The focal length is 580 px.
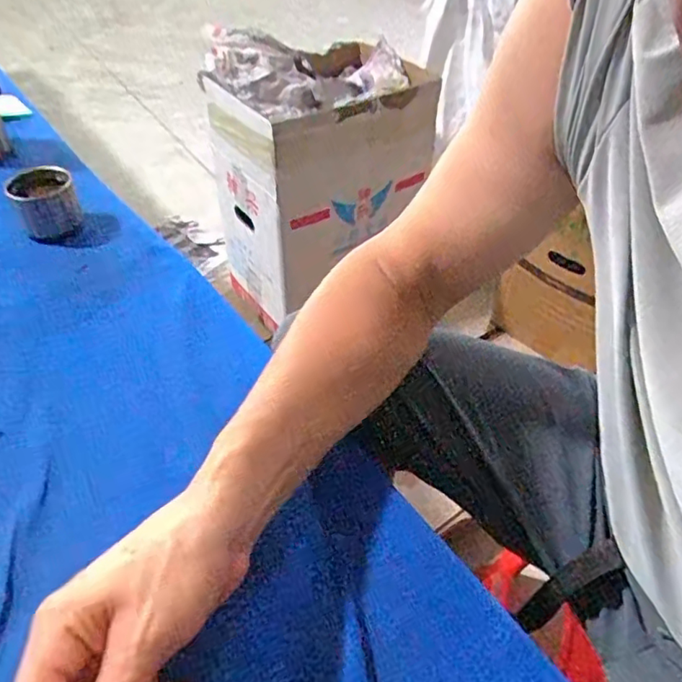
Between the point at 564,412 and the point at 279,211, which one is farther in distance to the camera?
the point at 279,211

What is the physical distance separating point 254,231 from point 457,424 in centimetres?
79.9

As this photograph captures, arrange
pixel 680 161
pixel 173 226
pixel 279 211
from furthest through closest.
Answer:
pixel 173 226 > pixel 279 211 > pixel 680 161

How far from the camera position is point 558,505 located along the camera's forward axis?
19.68 inches

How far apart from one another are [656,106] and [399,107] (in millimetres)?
925

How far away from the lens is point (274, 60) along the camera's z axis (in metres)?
1.18

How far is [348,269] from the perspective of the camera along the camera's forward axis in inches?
16.79

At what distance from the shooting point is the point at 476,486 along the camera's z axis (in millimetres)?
516

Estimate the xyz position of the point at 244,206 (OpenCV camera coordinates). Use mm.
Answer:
(-201, -279, 1205)

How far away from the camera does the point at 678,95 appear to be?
227 millimetres

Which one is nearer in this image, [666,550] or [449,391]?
[666,550]

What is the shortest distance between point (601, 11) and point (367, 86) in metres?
1.05

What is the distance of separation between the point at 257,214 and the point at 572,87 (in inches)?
36.65

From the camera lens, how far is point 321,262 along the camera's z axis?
4.004 feet

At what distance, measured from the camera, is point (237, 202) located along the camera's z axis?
121.4cm

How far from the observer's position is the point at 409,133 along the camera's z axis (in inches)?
45.09

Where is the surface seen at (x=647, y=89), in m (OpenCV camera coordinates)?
(0.124, -0.102, 0.234)

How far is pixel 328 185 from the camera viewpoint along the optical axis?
3.580ft

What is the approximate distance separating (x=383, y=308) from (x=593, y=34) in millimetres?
206

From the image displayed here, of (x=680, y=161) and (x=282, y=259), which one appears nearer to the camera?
(x=680, y=161)

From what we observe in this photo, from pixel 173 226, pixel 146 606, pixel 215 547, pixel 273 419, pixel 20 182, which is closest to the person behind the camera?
pixel 146 606

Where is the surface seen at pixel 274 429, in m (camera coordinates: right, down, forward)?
(-0.038, 0.051, 0.334)

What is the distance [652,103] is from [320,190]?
35.01 inches
